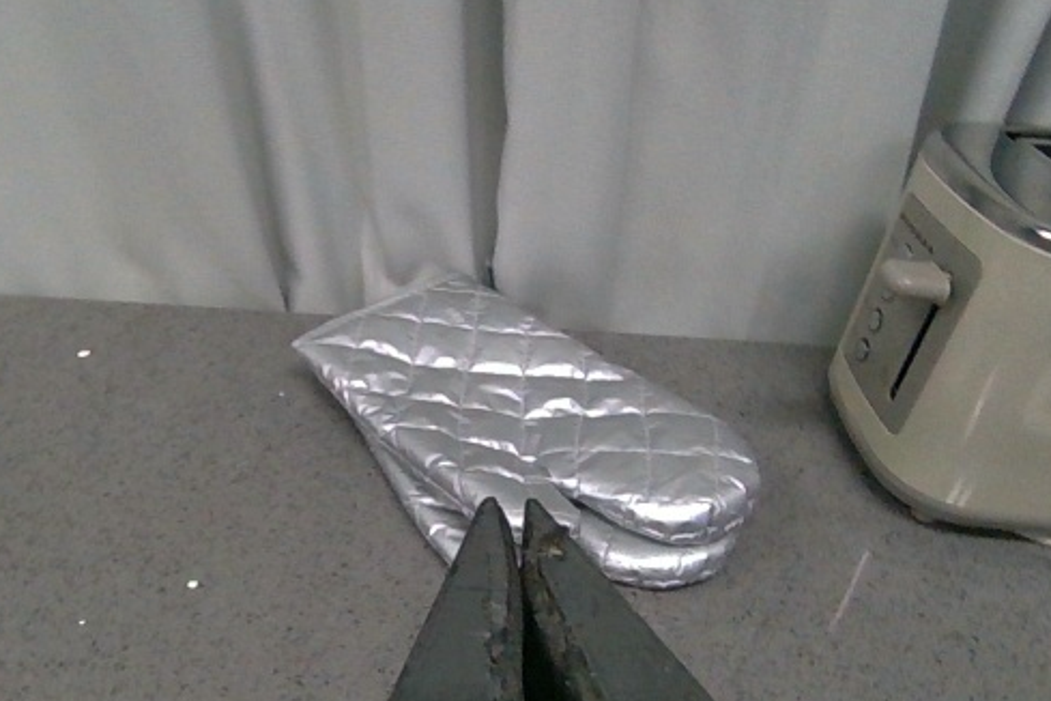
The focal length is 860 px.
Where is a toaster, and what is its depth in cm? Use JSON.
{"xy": [968, 366], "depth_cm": 42.9}
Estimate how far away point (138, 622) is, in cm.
40.9
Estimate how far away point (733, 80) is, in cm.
52.7
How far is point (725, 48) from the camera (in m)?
0.52
